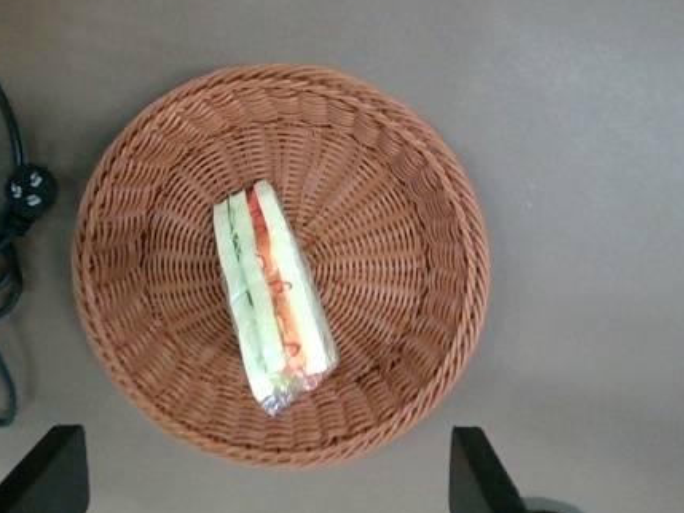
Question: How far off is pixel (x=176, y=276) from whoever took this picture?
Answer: ~47 centimeters

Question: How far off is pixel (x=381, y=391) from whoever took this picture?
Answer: ~48 centimeters

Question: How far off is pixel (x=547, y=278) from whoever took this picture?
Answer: ~49 centimeters

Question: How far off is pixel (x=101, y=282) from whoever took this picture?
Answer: ~44 centimeters

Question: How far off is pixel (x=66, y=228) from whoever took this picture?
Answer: ~48 centimeters

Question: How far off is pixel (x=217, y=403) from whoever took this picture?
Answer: ~48 centimeters

